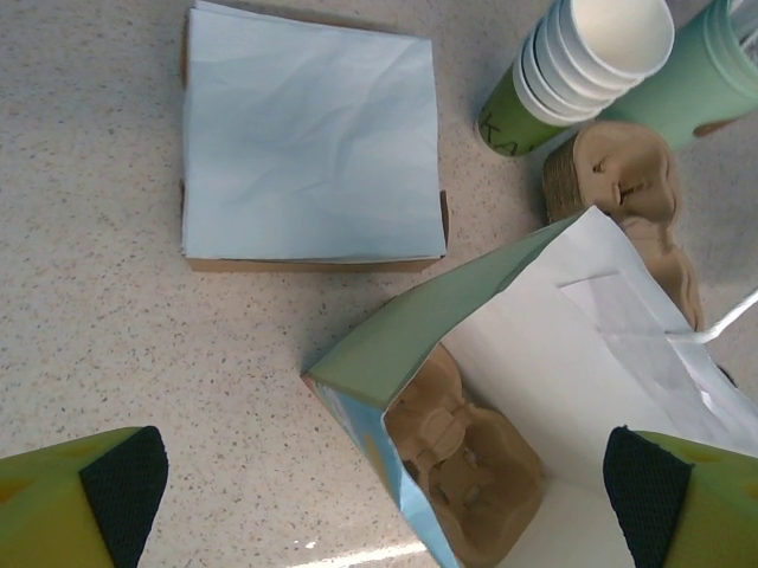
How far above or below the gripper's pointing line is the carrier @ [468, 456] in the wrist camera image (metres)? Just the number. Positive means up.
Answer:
-0.249
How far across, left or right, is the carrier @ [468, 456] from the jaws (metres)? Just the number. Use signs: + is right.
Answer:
+0.074
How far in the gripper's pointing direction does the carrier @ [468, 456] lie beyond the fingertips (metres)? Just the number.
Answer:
0.228
